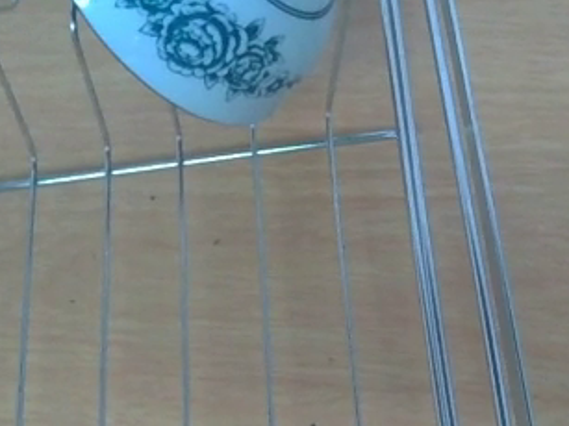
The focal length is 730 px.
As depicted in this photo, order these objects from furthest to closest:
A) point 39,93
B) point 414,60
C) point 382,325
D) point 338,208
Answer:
point 39,93 > point 414,60 > point 338,208 > point 382,325

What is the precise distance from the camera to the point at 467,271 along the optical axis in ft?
0.93

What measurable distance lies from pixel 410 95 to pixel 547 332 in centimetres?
12.1

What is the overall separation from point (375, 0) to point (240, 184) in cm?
11.1

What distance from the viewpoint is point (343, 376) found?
0.893 feet

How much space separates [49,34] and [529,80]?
9.11 inches

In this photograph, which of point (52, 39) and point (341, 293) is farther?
point (52, 39)

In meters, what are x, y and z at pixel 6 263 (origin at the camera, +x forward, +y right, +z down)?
(0.322, -0.119, 0.023)

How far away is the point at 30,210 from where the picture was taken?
0.33 meters

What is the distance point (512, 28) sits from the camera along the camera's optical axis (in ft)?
1.09

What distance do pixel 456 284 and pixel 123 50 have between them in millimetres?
147

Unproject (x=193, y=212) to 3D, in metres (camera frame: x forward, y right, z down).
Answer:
(0.317, -0.038, 0.000)

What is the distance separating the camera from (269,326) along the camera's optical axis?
0.29 meters

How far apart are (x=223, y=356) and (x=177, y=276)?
0.04 m

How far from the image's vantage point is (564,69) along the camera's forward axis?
0.32 metres

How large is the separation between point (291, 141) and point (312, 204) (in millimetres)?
33

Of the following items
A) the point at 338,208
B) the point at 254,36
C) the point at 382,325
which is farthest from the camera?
the point at 338,208

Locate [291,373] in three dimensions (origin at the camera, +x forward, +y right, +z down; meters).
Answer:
(0.277, 0.003, 0.062)

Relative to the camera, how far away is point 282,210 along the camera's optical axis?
0.31 metres

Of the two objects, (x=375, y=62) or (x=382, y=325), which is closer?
(x=382, y=325)

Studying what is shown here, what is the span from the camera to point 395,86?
32.6 centimetres

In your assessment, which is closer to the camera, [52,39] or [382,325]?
[382,325]

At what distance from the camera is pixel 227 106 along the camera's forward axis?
0.847 ft
